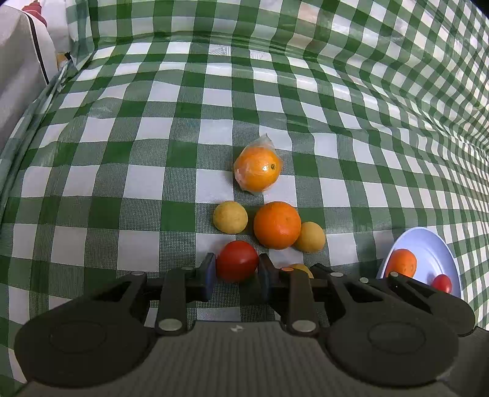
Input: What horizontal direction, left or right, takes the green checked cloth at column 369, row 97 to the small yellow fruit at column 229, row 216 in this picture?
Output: Left.
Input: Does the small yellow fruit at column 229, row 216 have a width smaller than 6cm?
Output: Yes.
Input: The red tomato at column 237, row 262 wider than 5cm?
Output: No.
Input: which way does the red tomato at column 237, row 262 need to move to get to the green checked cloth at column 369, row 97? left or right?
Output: Right.
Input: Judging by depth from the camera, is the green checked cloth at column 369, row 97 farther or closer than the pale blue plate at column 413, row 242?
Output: Farther.
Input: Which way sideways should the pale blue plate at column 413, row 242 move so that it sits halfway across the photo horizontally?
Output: Left.
